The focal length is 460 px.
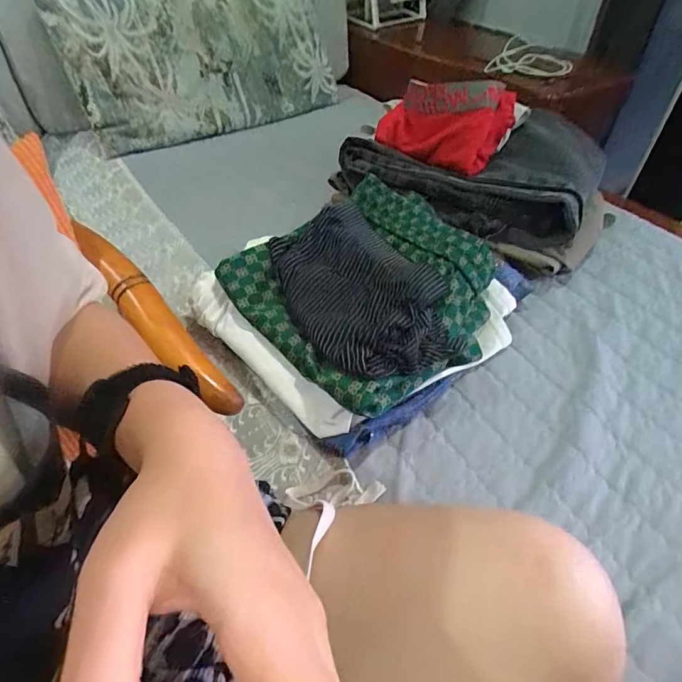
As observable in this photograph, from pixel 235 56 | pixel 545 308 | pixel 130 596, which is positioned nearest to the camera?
pixel 130 596

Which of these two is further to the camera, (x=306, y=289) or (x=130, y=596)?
(x=306, y=289)

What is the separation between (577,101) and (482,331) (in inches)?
24.14

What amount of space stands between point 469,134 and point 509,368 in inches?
12.92

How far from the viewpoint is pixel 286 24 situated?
3.418 feet

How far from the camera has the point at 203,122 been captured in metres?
0.959

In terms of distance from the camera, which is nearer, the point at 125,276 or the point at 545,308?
the point at 125,276

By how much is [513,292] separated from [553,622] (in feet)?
1.305

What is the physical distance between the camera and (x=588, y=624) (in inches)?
9.54

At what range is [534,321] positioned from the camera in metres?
0.566

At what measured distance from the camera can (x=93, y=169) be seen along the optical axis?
89.7 cm

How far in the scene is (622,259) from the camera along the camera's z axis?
660 mm

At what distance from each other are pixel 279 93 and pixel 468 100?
0.600 m

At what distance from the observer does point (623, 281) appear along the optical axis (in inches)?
24.50

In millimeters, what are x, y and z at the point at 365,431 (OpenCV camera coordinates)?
(24, 88, 445)

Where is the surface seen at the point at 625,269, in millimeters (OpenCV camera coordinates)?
(399, -100, 641)

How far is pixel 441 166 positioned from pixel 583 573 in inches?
21.85

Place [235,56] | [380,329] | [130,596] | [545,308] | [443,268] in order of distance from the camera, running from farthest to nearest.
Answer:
[235,56] > [545,308] > [443,268] > [380,329] > [130,596]

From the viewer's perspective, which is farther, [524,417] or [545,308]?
[545,308]

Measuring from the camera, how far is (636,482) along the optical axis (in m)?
0.423

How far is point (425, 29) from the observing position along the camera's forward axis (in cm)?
136.8

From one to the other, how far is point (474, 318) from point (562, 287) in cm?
18.9

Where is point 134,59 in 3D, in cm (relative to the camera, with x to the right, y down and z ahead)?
(-39.7, -54.0, 87.7)
